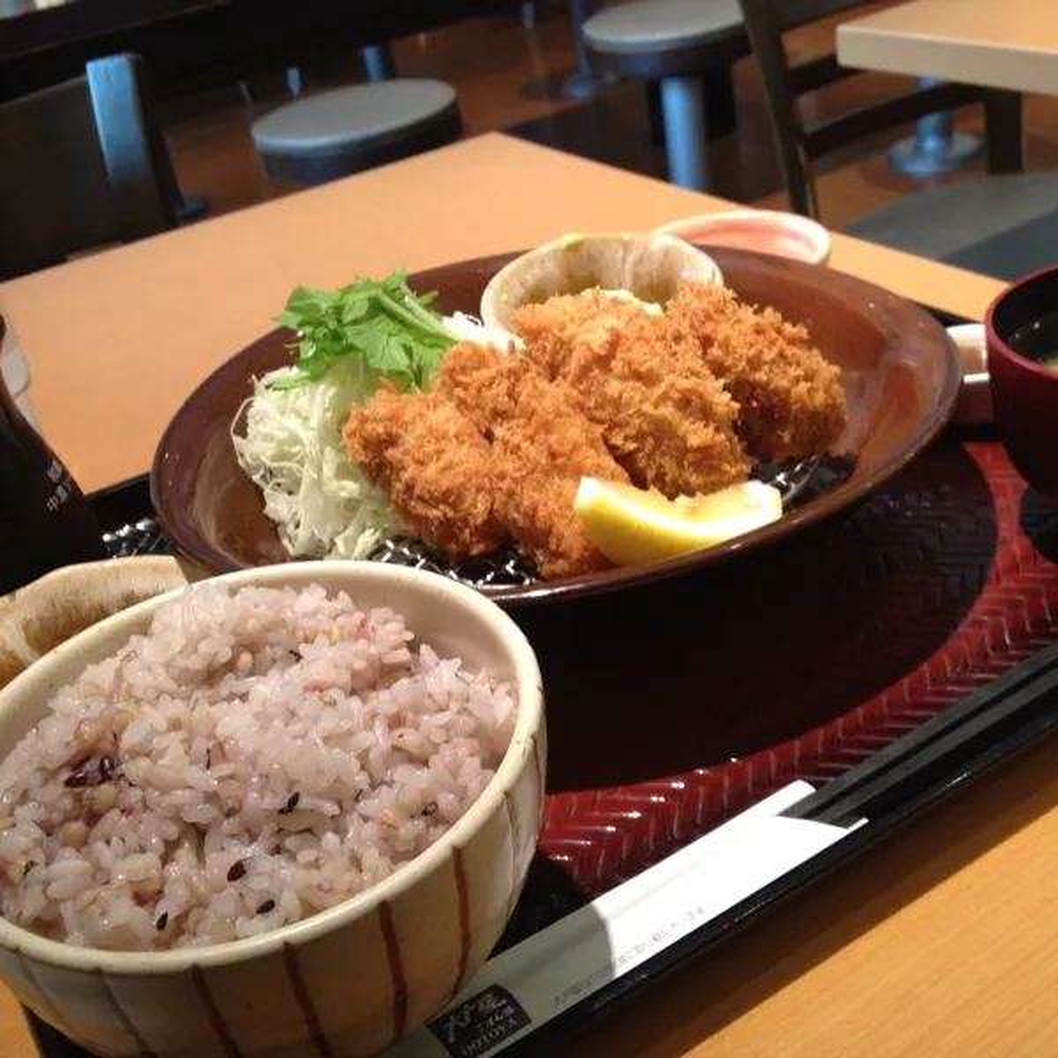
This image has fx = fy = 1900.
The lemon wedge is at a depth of 0.527 m.
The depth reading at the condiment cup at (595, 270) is 0.667 m.
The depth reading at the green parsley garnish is 0.609 m.
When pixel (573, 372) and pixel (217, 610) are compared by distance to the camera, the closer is pixel (217, 610).
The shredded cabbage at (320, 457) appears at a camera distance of 0.606 m.
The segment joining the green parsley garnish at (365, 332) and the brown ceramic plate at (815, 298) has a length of 0.148 m.
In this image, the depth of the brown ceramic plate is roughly 0.625 m.
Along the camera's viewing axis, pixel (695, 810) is 0.485 m out.
